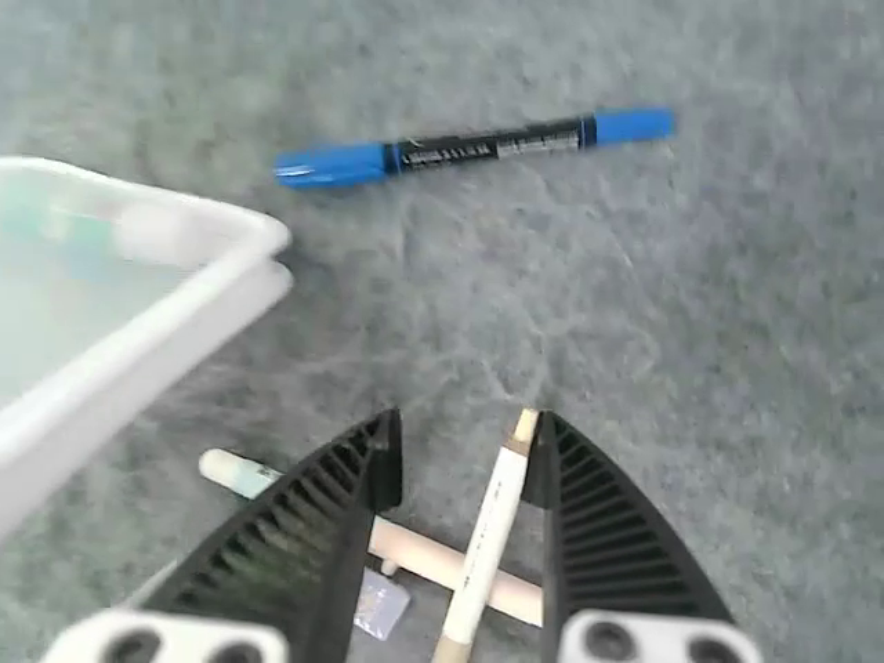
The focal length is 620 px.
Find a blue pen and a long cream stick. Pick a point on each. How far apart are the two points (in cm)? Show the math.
Blue pen: pixel (470, 145), depth: about 23.3 cm
Long cream stick: pixel (486, 546), depth: about 19.6 cm
Difference across the image: about 13.7 cm
Depth difference = 23.3 - 19.6 = 3.7 cm
Distance = sqrt(difference across the image^2 + depth difference^2) = sqrt(13.7^2 + 3.7^2) = 14.2 cm
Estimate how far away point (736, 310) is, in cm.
21.6
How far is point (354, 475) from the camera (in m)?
0.113
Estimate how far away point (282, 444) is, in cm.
23.1
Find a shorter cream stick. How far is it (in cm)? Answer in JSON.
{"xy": [421, 554], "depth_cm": 21.4}
